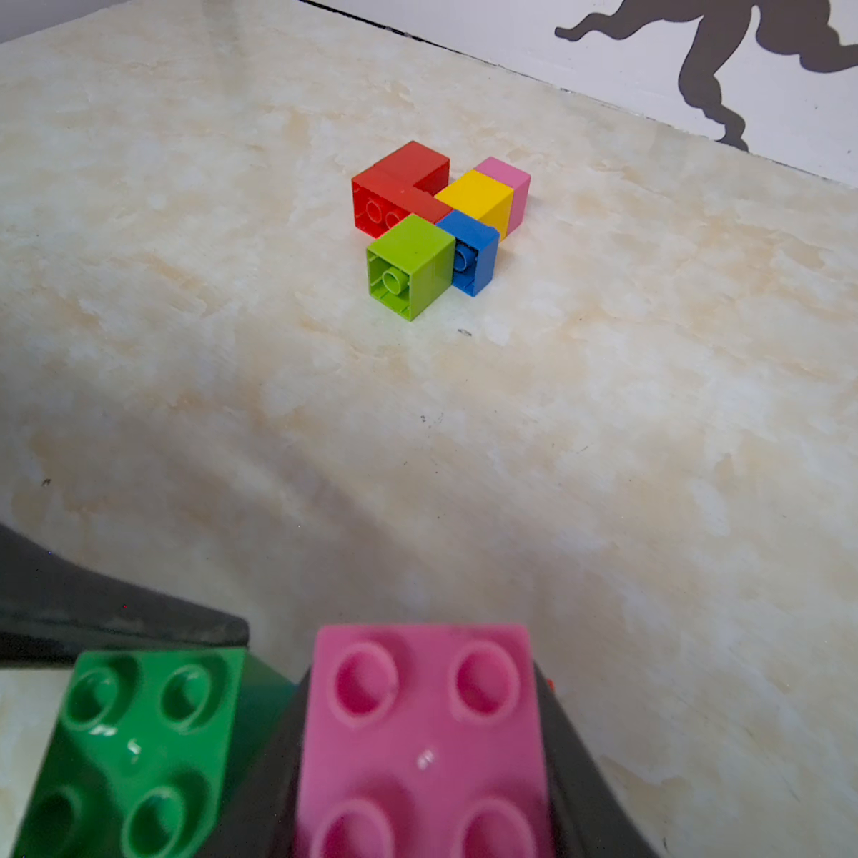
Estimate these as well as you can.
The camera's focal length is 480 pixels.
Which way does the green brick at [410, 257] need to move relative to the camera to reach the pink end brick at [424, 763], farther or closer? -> Closer
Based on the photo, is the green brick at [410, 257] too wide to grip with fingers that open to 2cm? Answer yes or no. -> Yes
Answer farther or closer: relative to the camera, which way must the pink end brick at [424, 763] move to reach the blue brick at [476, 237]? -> Farther
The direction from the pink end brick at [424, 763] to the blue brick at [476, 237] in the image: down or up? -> Up
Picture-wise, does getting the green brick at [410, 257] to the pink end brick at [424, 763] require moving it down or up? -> Down
